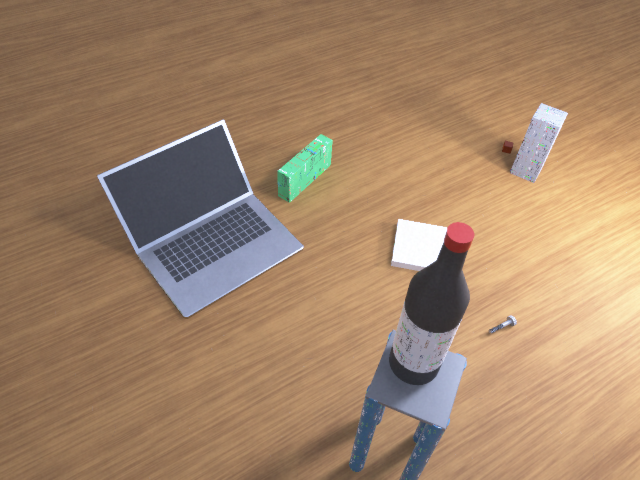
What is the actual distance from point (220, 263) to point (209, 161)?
0.848ft

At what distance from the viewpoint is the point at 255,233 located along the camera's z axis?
1.397 m

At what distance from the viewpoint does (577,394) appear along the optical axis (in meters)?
1.178

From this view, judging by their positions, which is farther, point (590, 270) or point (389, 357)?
point (590, 270)

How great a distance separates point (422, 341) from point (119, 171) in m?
0.852

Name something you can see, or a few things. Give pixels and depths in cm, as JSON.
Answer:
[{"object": "laptop", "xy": [197, 219], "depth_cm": 141.2}]

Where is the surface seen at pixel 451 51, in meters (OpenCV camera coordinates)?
(0.449, -0.643, 1.957)

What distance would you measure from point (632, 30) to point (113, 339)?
6.729ft

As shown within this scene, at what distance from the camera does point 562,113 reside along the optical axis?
144.9 centimetres

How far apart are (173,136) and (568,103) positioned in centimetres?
121.5

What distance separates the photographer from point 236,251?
53.60 inches

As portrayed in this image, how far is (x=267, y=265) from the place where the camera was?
1339 millimetres

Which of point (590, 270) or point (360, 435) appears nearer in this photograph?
point (360, 435)

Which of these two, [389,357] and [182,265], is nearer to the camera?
[389,357]

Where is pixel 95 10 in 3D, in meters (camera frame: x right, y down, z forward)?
(-0.795, -0.813, 2.031)

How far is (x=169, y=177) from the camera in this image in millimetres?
1356

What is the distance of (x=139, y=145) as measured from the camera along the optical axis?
1598 millimetres

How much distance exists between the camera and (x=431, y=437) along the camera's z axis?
82.7cm
